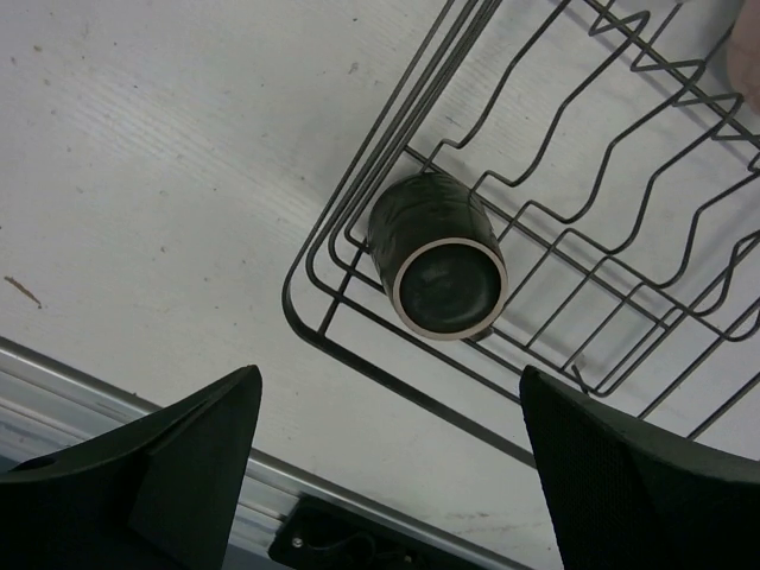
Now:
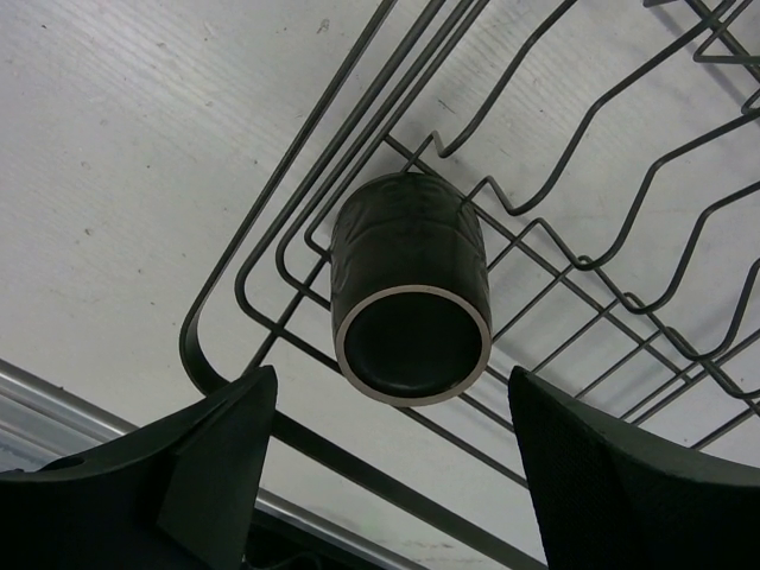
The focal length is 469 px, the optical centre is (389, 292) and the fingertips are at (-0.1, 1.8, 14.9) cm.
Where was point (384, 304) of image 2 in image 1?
[427, 255]
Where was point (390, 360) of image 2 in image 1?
[434, 300]
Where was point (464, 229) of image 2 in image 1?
[476, 206]
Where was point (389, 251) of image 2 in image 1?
[423, 222]
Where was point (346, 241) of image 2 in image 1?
[386, 224]
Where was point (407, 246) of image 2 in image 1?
[436, 217]
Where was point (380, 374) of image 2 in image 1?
[427, 313]
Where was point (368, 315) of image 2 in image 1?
[417, 264]
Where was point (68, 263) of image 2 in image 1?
[145, 278]
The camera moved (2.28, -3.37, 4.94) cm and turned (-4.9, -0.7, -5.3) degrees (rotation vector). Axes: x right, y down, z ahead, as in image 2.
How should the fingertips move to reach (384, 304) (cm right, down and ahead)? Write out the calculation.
In image 1: (427, 255)
Lens distortion: small
Without the rotation = (427, 255) rotated by (4.9, 0.7, 5.3) degrees = (438, 218)
Parallax in y = 218 − 304 = -86 px
Pixels from centre = 218 − 292 = -74 px
Depth = (focal length × move down − pixels from centre × move ahead) / parallax = (469 × (-3.37) − (-74) × 4.94) / (-86) = (-1580.53 − (-365.56)) / (-86) = -1214.97 / (-86) = 14.1 cm
Right of the camera = (x − centre x) × depth / focal length = (384 − 389) × 14.1 / 469 = -0.2 cm
Down from the camera = (y − centre y) × depth / focal length = (304 − 292) × 14.1 / 469 = 0.4 cm
Offset = (right, down, depth) − fingertips = (-0.2, 0.4, 14.1) − (-0.1, 1.8, 14.9) = (-0.1, -1.4, -0.8) cm
Between the fingers? maybe
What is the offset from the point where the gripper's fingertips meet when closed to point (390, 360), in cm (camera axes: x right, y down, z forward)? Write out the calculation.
In image 1: (434, 300)
Lens distortion: small
Without the rotation = (434, 300) rotated by (4.9, 0.7, 5.3) degrees = (441, 264)
Parallax in y = 264 − 360 = -96 px
Pixels from centre = 264 − 292 = -28 px
Depth = (focal length × move down − pixels from centre × move ahead) / parallax = (469 × (-3.37) − (-28) × 4.94) / (-96) = (-1580.53 − (-138.32)) / (-96) = -1442.21 / (-96) = 15.0 cm
Right of the camera = (x − centre x) × depth / focal length = (390 − 389) × 15.0 / 469 = 0.0 cm
Down from the camera = (y − centre y) × depth / focal length = (360 − 292) × 15.0 / 469 = 2.2 cm
Offset = (right, down, depth) − fingertips = (0.0, 2.2, 15.0) − (-0.1, 1.8, 14.9) = (0.1, 0.4, 0.1) cm
Between the fingers? yes
